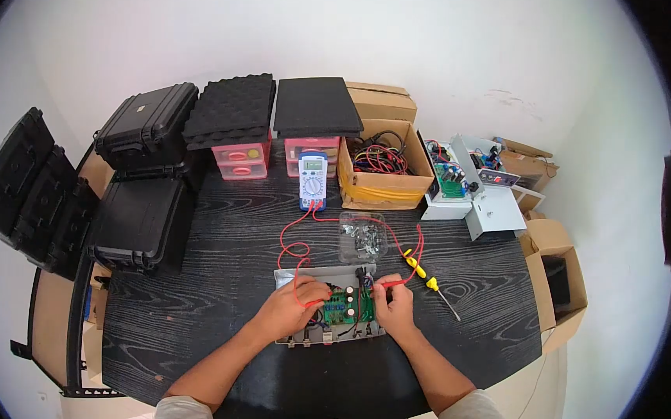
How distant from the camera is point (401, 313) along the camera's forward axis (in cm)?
40.1

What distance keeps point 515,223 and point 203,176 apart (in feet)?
3.081

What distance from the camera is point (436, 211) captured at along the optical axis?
0.577m

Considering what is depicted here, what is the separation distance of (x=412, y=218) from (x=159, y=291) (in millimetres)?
656

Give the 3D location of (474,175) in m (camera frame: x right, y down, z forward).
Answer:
(0.379, -0.091, 0.567)

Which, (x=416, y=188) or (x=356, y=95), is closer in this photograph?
(x=416, y=188)

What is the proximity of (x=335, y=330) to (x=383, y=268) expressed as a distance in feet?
0.611

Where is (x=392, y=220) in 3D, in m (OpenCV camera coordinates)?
(0.144, 0.027, 0.593)

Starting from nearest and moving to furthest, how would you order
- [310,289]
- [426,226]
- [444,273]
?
[310,289]
[444,273]
[426,226]

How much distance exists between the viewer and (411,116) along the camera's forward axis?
35.83 inches

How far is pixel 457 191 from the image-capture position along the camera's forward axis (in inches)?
22.62

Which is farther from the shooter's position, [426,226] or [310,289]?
[426,226]

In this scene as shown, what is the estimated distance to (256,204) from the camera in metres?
0.590

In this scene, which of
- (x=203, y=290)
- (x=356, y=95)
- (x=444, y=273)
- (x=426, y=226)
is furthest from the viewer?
(x=356, y=95)

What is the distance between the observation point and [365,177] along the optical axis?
1.650 ft

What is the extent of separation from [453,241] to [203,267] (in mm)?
628

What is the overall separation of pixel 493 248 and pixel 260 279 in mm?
638

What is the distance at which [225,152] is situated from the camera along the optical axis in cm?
56.0

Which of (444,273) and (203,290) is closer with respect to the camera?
(203,290)

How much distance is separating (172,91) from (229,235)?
0.405m

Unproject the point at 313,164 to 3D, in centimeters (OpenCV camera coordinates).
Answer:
(-5.1, -10.4, 55.5)

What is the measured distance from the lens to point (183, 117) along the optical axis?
0.467m

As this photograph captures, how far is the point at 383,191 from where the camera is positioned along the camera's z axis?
1.774ft
